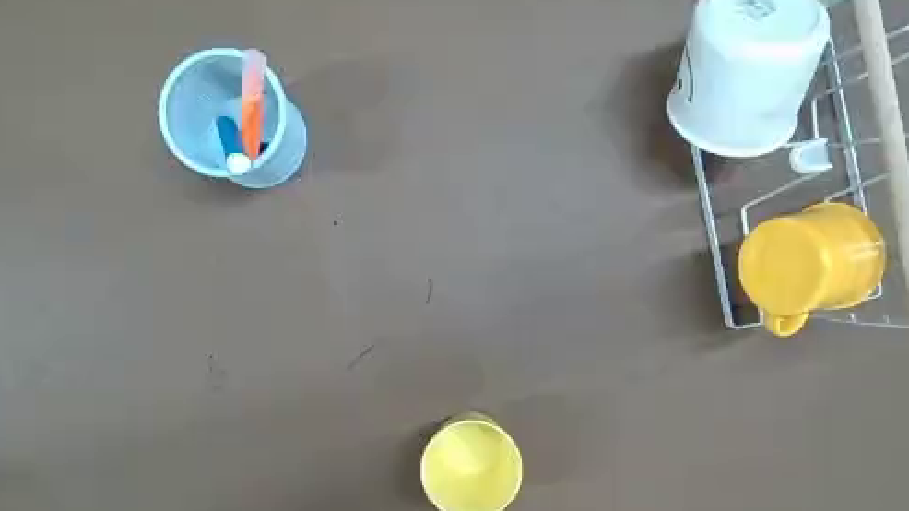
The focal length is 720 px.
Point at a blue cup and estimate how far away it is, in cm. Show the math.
Position in the image: (201, 89)
Endpoints: (160, 95), (307, 137)
Size in the image = sqrt((307 - 160)^2 + (137 - 95)^2) = 153 px
True size ≈ 11.5 cm
Distance from the camera = focal length * true size / size in the image = 720 * 11.5 / 153 = 54.1 cm
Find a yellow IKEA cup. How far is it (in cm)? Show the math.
Position in the image: (815, 259)
Endpoints: (747, 292), (877, 231)
Size in the image = sqrt((877 - 747)^2 + (292 - 231)^2) = 144 px
True size ≈ 9.2 cm
Distance from the camera = focal length * true size / size in the image = 720 * 9.2 / 144 = 46.0 cm
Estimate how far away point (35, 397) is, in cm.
60.6
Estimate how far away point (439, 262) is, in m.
0.607
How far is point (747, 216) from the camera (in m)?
0.606
